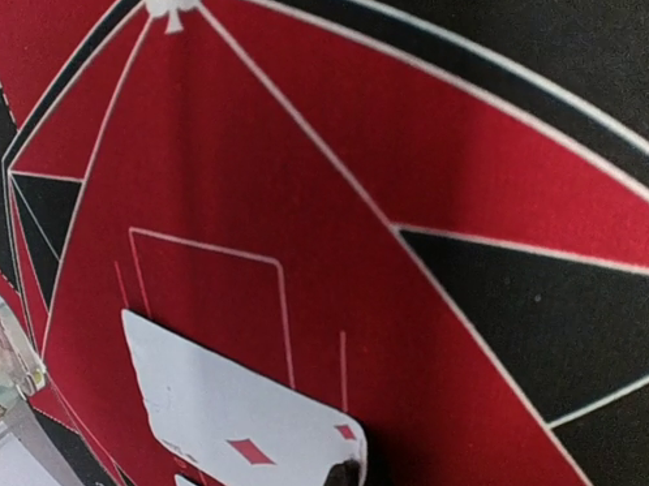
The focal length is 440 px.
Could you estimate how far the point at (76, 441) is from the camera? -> about 21.4 centimetres
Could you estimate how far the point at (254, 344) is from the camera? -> about 9.0 centimetres
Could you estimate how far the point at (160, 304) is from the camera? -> about 10.4 centimetres
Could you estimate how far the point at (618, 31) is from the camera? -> about 3.9 centimetres
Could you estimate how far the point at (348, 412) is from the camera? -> about 8.4 centimetres
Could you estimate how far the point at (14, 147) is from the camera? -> about 12.1 centimetres
